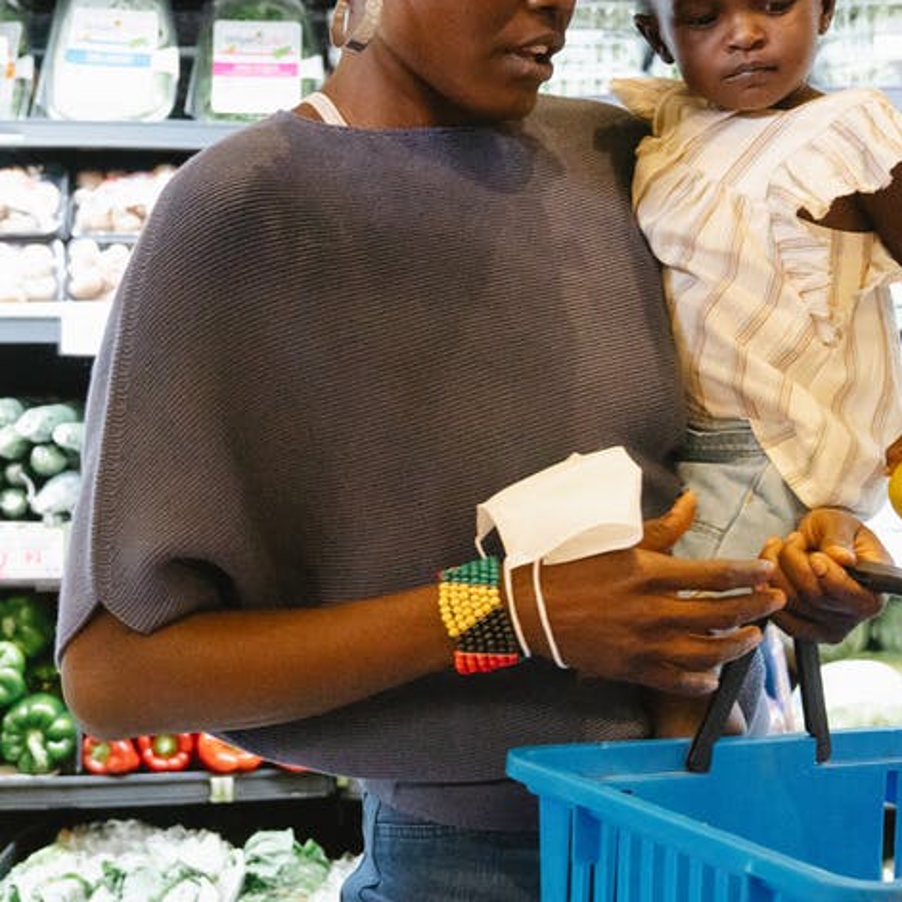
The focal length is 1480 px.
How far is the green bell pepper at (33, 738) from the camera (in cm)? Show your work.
Endpoints: (0, 736), (79, 736)
True size: about 17.4 cm
Apparent size = 79 - 0 = 79 px
Depth = focal length * true size / apparent size = 1480 * 17.4 / 79 = 326.0 cm
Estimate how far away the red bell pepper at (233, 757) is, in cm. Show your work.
Endpoints: (195, 737), (261, 766)
True size: about 15.5 cm
Apparent size = sqrt((261 - 195)^2 + (766 - 737)^2) = 72 px
Depth = focal length * true size / apparent size = 1480 * 15.5 / 72 = 318.6 cm
